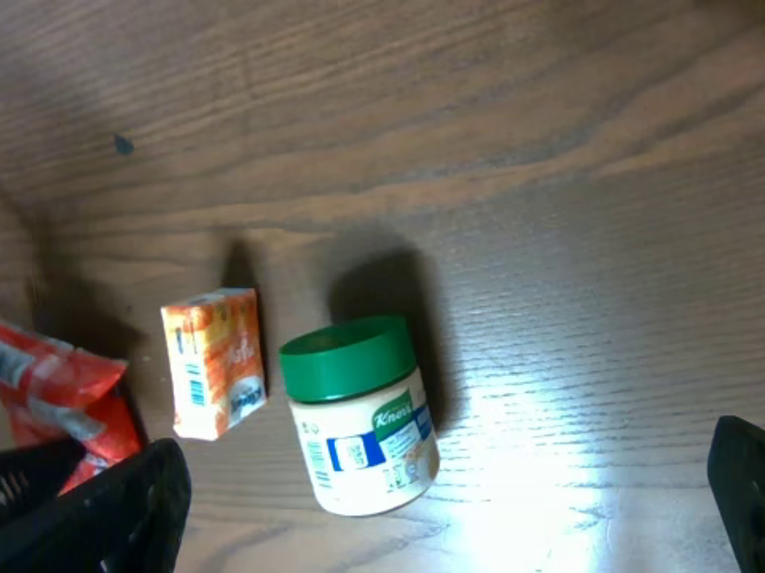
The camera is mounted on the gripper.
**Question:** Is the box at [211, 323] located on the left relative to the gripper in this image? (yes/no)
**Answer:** Yes

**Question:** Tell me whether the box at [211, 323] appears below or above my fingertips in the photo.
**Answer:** Above

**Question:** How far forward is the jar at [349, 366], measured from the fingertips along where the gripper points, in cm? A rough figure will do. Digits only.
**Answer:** 12

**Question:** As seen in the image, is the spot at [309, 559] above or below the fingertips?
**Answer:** Below

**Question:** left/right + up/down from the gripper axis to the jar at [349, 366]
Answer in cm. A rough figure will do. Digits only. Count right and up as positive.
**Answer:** (-4, -6)

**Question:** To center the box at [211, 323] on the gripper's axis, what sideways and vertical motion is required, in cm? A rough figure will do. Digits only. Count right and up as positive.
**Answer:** (-12, -6)

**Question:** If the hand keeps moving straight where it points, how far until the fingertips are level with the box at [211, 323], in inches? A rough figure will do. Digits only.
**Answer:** 7

